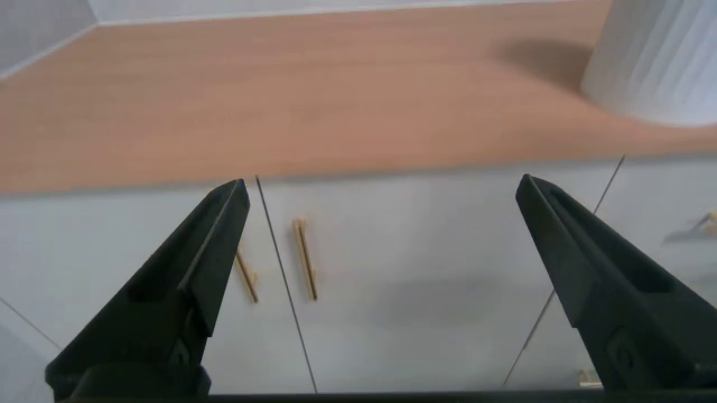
How far is the point at [483, 385] from the point at [396, 381] (millimetres)? No need to be exact. Say it as you would aloud. one hundred ninety-nine millimetres
Estimate the true distance between the point at [157, 161] and the point at [623, 22]. (in millimetres) No need to be exact. Say it as you would aloud. four hundred ninety-one millimetres
The point at [592, 37] from the point at [574, 105], distance (millimetres)? No need to be exact. Say it as you would aloud. three hundred six millimetres
Range to the point at [157, 161] (millimetres)? No need to be exact. Say it as you would aloud. three hundred fifty-four millimetres
What depth does the camera see the point at [57, 292] at (millimetres)? No need to be exact. Say it as you would aloud. four hundred ninety-nine millimetres
From the camera's point of view, is the point at [592, 37] or the point at [483, 385] farther away? the point at [483, 385]
Of the point at [396, 381] and the point at [623, 22], which is a longer way from the camera? the point at [396, 381]
Tell me the distance from the viewpoint to the point at [574, 105]. (in millimetres) No need to be exact. Say it as you would aloud. four hundred seventeen millimetres
